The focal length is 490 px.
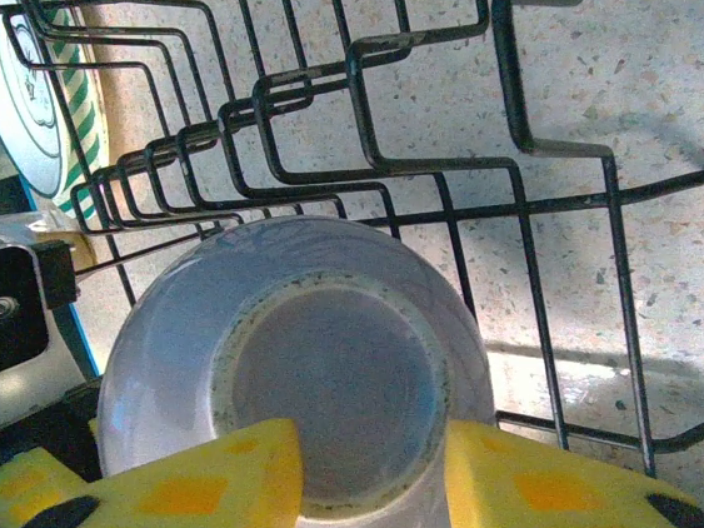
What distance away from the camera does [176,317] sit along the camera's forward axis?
0.112m

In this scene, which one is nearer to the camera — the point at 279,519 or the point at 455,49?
the point at 279,519

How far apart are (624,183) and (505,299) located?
6.2cm

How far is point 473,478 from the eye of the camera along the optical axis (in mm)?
71

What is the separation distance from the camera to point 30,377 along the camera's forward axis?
0.554ft

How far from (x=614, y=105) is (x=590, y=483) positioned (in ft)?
0.372

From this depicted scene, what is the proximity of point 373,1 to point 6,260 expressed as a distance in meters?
0.154

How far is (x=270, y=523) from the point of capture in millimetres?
75

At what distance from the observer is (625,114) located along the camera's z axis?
5.41 inches

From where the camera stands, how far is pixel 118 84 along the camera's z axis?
0.357 metres

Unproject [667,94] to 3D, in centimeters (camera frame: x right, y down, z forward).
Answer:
(8.5, -4.6, 12.9)

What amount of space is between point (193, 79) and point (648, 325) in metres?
0.263

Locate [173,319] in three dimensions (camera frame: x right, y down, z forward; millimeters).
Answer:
(-41, 13, 112)

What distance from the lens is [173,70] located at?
294mm

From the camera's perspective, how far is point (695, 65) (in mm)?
123

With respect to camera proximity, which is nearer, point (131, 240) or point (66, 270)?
point (66, 270)

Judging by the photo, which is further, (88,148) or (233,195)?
(88,148)
